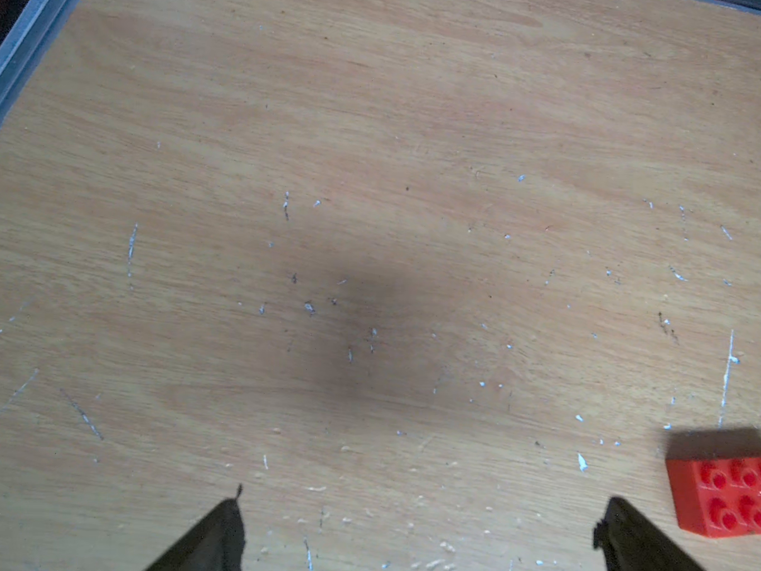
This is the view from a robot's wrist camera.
Q1. whats the distance to the long red studded plastic brick from the gripper fingers
Use mm. Leave out the unit.
A1. 187

